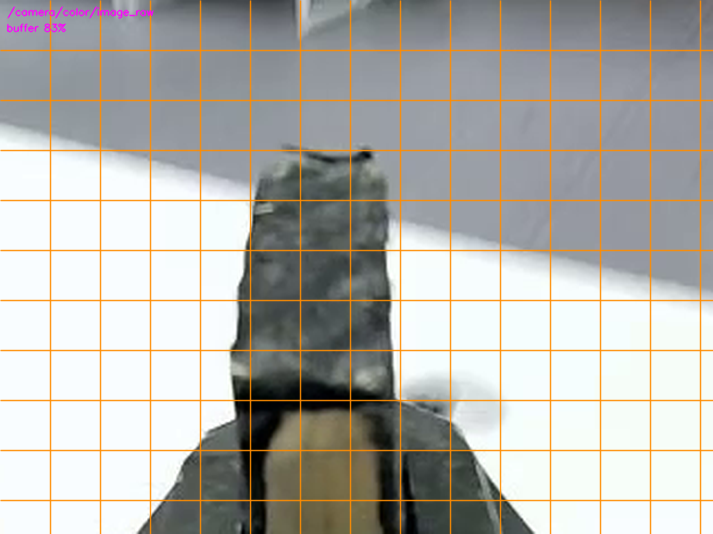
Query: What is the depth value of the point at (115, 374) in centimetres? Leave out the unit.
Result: 34.6
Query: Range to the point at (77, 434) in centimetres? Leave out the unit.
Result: 30.8
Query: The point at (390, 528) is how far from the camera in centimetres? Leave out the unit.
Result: 5.9
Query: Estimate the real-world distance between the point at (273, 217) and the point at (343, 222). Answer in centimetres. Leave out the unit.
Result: 0.7
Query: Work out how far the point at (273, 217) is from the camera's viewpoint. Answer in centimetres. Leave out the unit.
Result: 6.9
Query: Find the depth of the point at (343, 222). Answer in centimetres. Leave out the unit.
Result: 6.8
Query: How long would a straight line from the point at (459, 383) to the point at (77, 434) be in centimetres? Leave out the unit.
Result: 18.6
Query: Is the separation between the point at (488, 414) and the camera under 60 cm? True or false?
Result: true
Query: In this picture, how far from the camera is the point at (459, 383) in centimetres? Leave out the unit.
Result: 33.5
